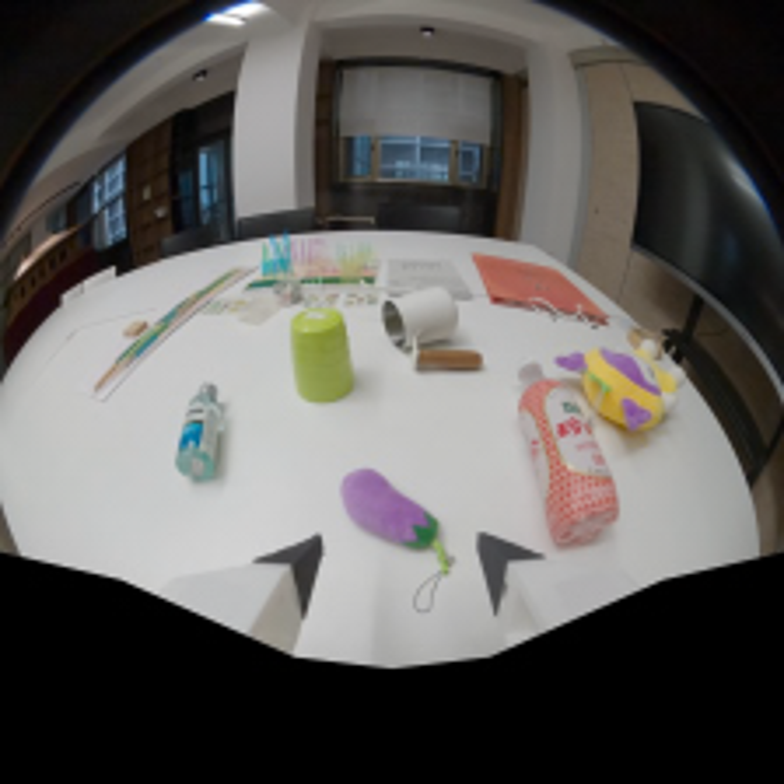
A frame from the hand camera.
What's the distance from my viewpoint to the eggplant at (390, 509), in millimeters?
211
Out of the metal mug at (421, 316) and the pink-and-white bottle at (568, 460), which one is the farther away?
metal mug
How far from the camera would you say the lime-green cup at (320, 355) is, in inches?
12.2
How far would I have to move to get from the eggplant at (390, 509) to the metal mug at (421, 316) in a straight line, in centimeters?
25.6
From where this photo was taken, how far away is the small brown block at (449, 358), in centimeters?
38.1
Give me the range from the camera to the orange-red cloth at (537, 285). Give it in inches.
26.3
